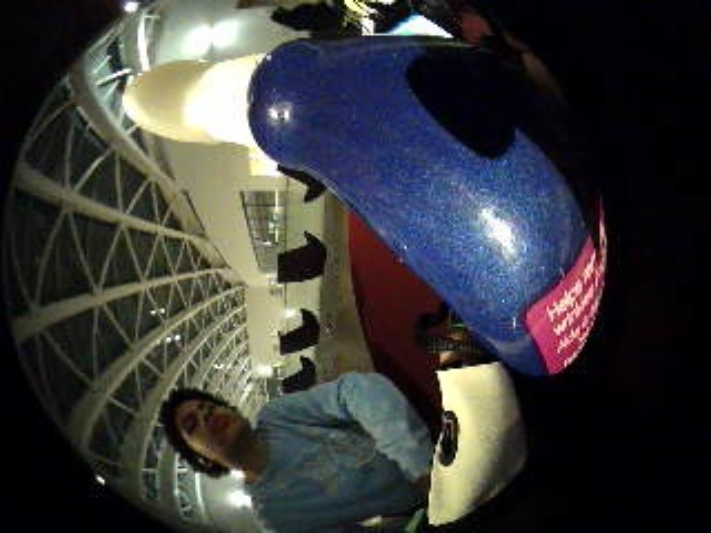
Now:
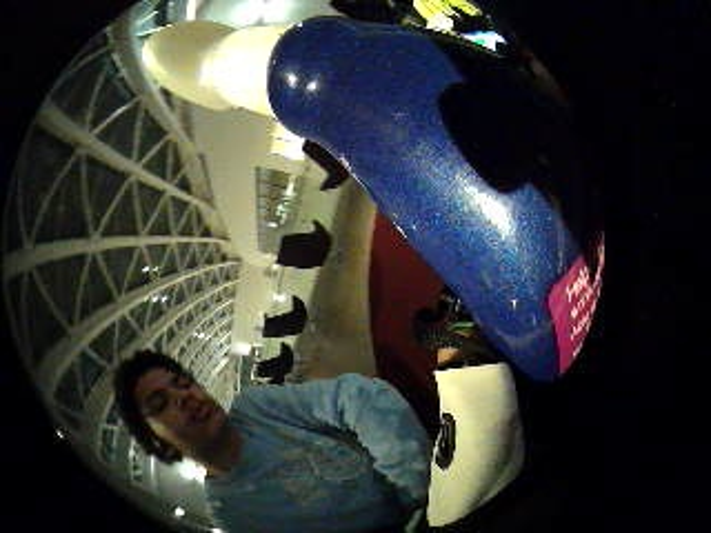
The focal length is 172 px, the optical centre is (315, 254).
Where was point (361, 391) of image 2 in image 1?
[357, 386]
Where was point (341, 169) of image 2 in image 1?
[319, 180]
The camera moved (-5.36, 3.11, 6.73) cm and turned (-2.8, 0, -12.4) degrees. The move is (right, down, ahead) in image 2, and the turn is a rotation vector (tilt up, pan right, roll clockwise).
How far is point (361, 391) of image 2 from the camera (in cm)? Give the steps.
Match in image 1: (357, 386)
Lens distortion: too large to triangulate
Depth by eye ~ 24.7 cm
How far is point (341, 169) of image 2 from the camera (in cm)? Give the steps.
Match in image 1: (319, 180)
Lens distortion: small
With the camera's turn undone = (319, 180) rotated by (2.8, 0, 12.4) degrees = (336, 173)
Shift in x = 336 - 341 = -5 px, too small to triangulate
Depth by eye ~ 199.8 cm
